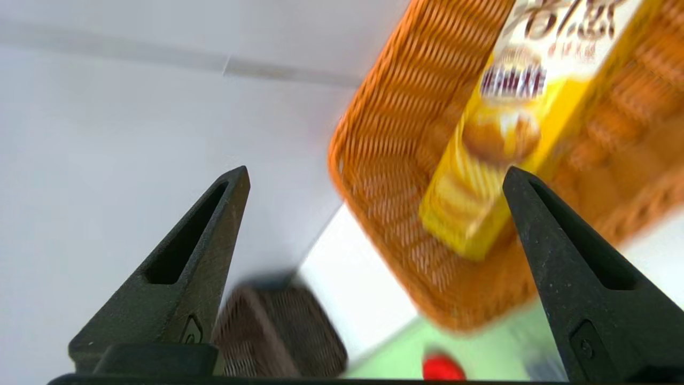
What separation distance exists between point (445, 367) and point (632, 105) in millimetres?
269

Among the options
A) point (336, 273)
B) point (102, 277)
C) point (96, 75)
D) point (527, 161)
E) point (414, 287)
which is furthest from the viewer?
point (336, 273)

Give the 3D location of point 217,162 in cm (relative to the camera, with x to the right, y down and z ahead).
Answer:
(-10.0, -2.6, 27.3)

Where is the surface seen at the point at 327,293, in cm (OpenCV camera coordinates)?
(-2.4, 13.8, 48.8)

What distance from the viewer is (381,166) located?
0.339m

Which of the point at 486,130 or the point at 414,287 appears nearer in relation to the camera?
the point at 486,130

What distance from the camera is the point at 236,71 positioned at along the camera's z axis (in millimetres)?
220

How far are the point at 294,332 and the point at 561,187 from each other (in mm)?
343

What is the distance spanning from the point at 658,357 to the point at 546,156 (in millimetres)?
175

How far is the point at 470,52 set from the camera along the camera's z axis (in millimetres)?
284

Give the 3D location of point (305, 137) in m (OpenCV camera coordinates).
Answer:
(-0.034, -0.051, 0.306)

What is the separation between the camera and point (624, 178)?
0.204m

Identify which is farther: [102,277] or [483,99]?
[102,277]

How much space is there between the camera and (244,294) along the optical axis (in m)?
0.448

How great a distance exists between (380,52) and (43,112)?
21.9 centimetres

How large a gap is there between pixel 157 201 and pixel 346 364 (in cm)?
33.3

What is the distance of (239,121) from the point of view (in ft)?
0.830

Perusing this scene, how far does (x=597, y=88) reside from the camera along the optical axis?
0.682 ft

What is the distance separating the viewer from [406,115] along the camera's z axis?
1.050ft

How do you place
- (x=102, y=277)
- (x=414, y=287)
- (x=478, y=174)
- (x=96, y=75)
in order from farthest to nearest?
(x=102, y=277), (x=414, y=287), (x=478, y=174), (x=96, y=75)

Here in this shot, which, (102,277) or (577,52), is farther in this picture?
(102,277)

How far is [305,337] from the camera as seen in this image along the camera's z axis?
0.450 metres

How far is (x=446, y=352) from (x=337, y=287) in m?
0.167
